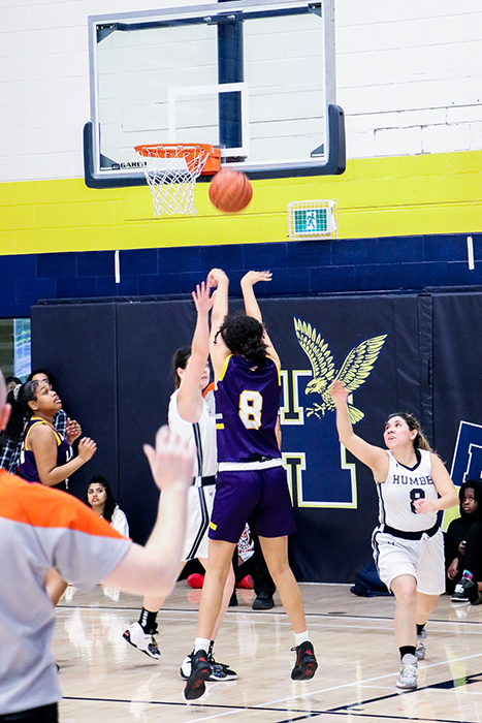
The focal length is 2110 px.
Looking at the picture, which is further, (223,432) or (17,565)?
(223,432)

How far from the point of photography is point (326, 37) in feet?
54.7

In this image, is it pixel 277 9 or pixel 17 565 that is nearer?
pixel 17 565

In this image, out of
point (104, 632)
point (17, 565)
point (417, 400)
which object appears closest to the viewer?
point (17, 565)

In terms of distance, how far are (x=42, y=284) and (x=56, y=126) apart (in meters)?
1.65

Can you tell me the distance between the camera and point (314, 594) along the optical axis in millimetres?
18354

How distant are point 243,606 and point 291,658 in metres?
4.45

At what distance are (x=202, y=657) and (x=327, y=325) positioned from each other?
878 cm

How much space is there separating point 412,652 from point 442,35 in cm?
893

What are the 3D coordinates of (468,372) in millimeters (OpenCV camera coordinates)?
(1993, 95, 18548)

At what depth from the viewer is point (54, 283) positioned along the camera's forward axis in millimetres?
21936

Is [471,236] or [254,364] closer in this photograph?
[254,364]

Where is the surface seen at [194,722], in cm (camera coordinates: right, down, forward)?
(-22, 174, 1018)

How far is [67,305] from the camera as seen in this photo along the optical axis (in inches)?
839

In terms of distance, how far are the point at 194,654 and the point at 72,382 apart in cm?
1061

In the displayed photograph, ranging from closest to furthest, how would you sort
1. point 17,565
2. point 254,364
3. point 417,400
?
point 17,565, point 254,364, point 417,400

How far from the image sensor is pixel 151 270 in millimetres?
21219

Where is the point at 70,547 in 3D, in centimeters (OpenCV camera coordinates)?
(-33, 36, 409)

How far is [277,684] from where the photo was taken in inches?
461

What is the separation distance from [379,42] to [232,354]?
8.62 meters

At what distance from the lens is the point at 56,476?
1332 cm

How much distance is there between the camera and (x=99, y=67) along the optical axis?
1785 cm

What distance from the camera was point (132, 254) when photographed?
21324mm
